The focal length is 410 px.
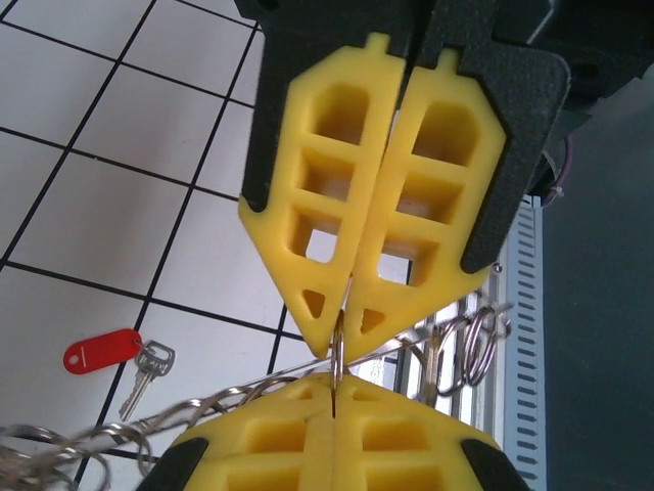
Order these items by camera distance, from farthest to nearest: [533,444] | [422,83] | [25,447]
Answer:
1. [533,444]
2. [25,447]
3. [422,83]

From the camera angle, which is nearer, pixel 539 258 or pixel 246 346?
pixel 246 346

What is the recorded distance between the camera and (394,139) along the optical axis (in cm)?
7.4

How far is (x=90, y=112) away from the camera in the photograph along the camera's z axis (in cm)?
33.7

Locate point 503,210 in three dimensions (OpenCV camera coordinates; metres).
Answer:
(0.033, -0.007, 0.074)

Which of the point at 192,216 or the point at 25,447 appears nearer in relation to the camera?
the point at 25,447

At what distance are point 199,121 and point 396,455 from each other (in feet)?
1.17

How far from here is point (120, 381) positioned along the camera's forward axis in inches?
10.67

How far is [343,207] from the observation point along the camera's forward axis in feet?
0.26

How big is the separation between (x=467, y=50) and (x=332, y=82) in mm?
24

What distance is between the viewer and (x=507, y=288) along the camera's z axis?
38.0 cm

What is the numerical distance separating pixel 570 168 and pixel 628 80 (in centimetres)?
43.2

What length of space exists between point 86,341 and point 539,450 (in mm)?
359

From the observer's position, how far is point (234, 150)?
359 mm

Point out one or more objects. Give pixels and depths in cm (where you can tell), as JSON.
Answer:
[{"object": "red-headed key", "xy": [102, 350], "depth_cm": 27.4}, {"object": "keyring", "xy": [339, 339]}]

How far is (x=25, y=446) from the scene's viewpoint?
0.804 feet

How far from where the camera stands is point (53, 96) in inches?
13.13

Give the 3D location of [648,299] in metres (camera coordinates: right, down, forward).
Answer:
(0.342, 0.054, 0.423)
